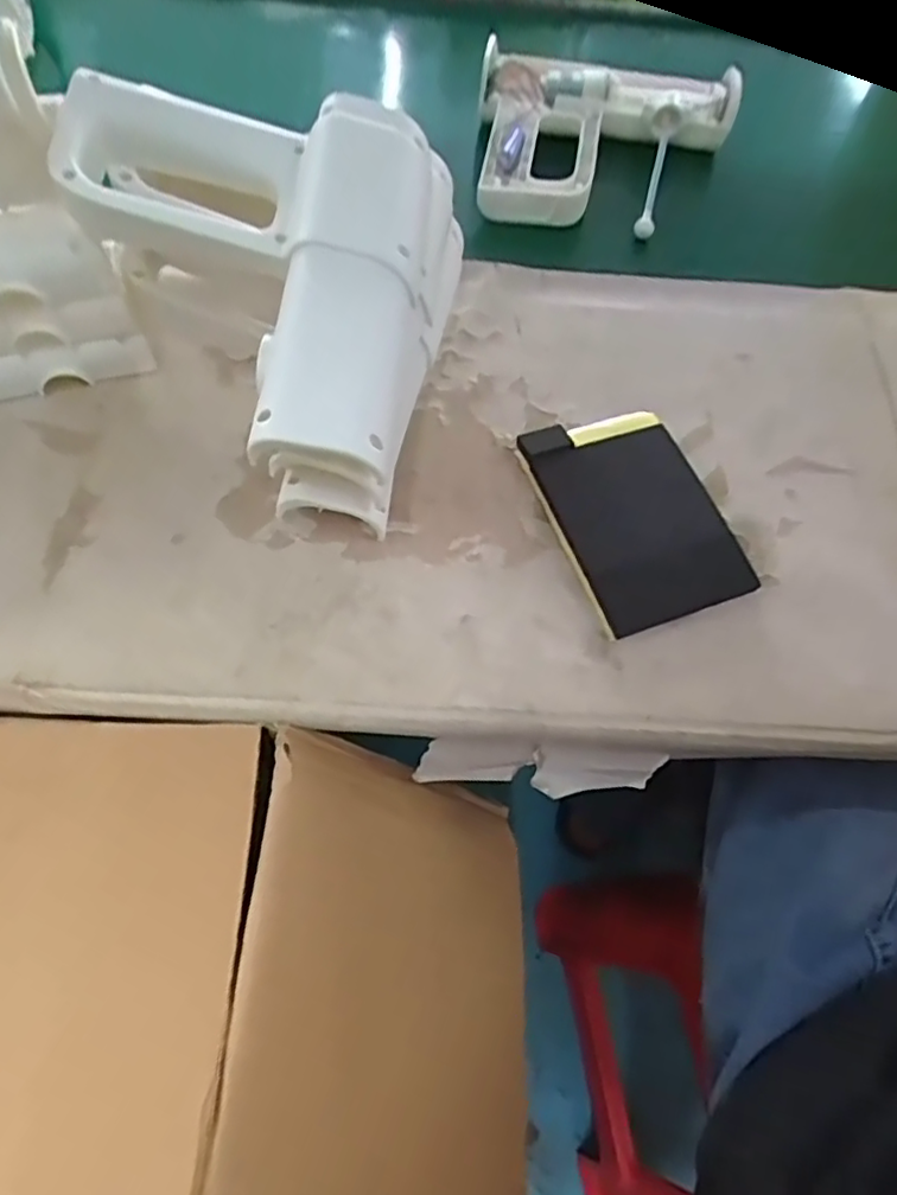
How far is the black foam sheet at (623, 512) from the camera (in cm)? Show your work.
Opposite edges: (589, 424), (691, 614)
True span ≈ 12.7 cm
Apparent span = √((691 − 589)² + (614 − 424)²) = 216 px
Focal length ≈ 710 px
Depth = focal length × true span / apparent span = 710 × 12.7 / 216 = 41.7 cm
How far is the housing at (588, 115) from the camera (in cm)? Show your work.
Opposite edges: (480, 79), (738, 113)
True span ≈ 19.9 cm
Apparent span = √((738 − 480)² + (113 − 79)²) = 260 px
Depth = focal length × true span / apparent span = 710 × 19.9 / 260 = 54.3 cm
